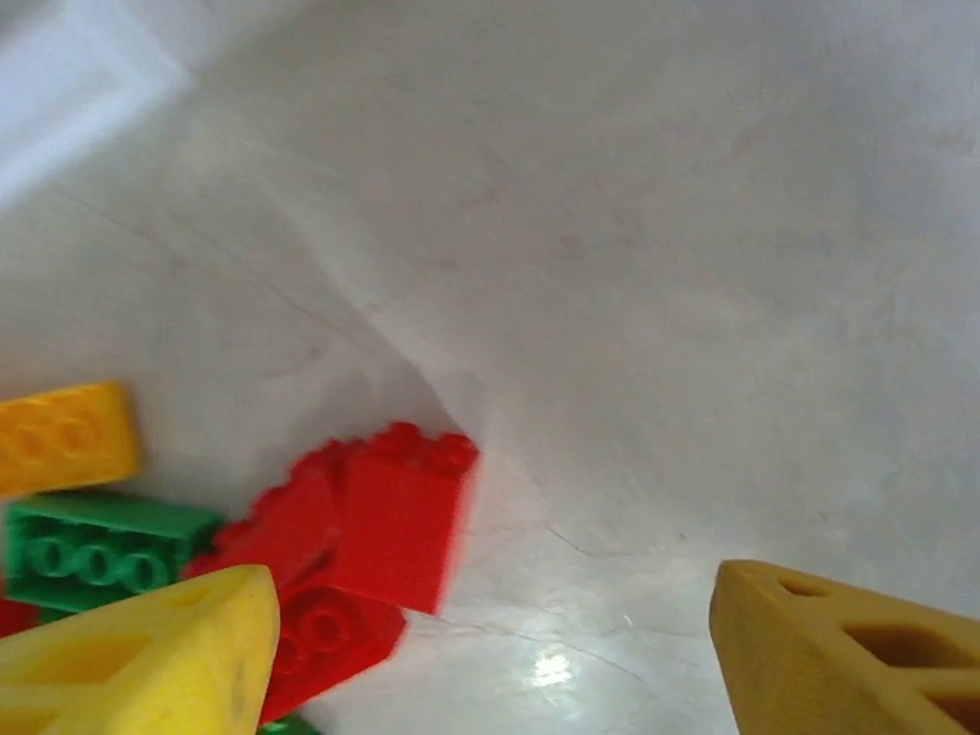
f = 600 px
After img = np.fliplr(img), which side of the green lego at pixel (83,550) is the red lego at pixel (406,486) on, left or right?
(A) right (B) left
B

If you cropped inward from the right edge of this photo, which would be cut off first, the green lego at pixel (83,550) or the red lego at pixel (406,486)?
(A) the green lego (B) the red lego
B

